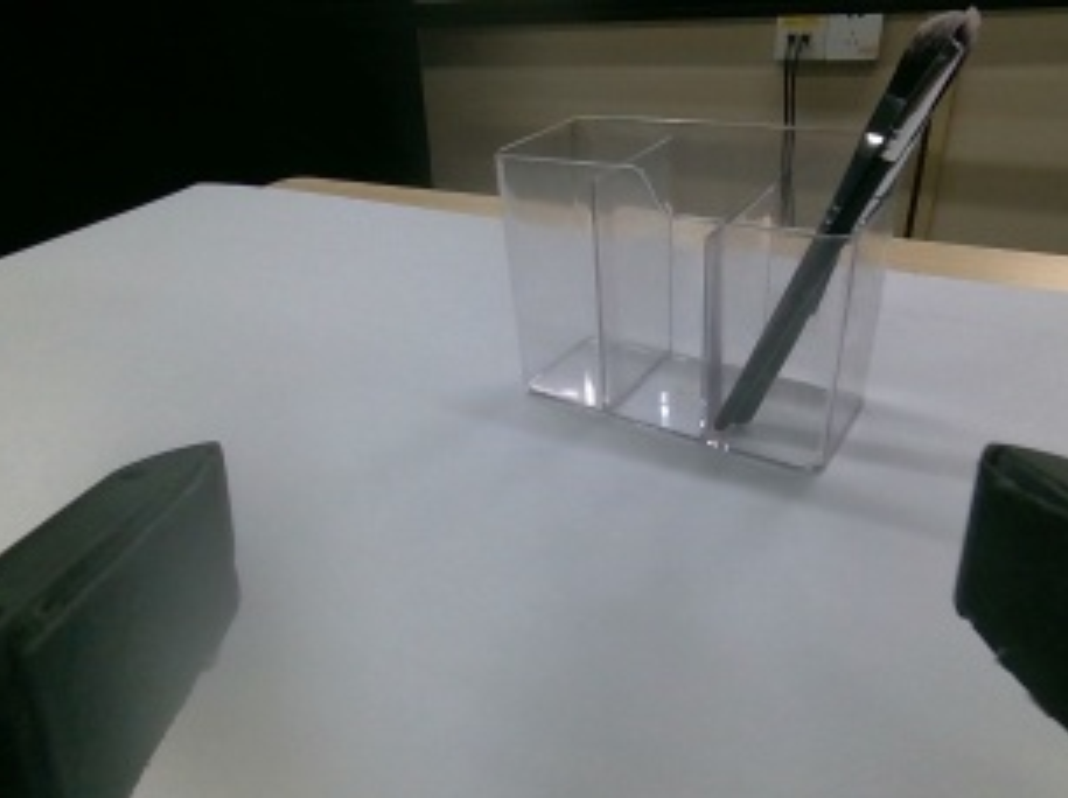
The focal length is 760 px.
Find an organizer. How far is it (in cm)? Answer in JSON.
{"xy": [667, 211], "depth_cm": 24.0}
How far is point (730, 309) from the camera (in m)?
0.24
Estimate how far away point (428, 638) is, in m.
0.22
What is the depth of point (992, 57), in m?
1.20
